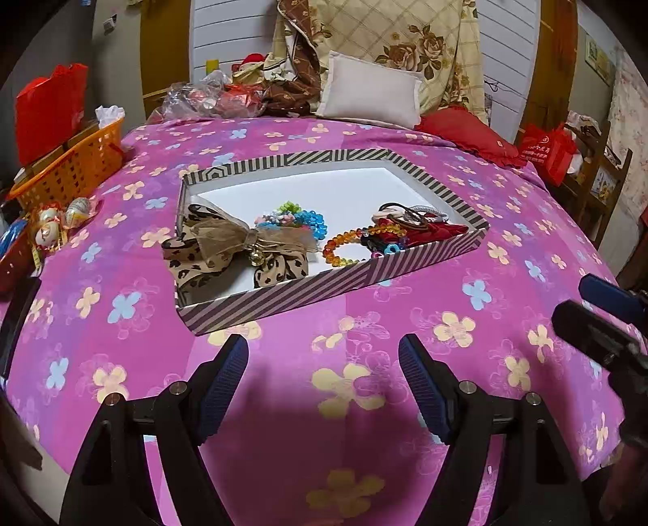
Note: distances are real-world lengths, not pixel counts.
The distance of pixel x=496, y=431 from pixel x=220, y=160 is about 45 centimetres.
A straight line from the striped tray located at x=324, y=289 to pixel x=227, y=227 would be 9 centimetres long.
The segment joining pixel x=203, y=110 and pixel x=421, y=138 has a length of 78 centimetres.
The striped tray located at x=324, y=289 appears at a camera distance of 19 centimetres.
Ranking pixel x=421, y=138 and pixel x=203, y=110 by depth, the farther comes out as pixel x=203, y=110.
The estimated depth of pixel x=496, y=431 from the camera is 5 centimetres.
